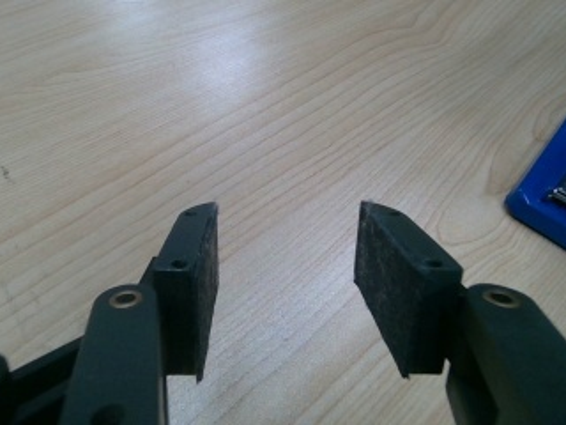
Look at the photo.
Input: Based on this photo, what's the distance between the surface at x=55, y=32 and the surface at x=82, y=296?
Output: approximately 21.7 cm
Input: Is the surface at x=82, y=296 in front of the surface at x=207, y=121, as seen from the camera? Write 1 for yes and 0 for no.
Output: 1
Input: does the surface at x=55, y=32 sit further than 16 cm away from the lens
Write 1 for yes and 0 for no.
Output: 1
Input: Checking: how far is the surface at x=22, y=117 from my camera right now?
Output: approximately 21.3 cm
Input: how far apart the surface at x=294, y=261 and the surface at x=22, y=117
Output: approximately 18.1 cm
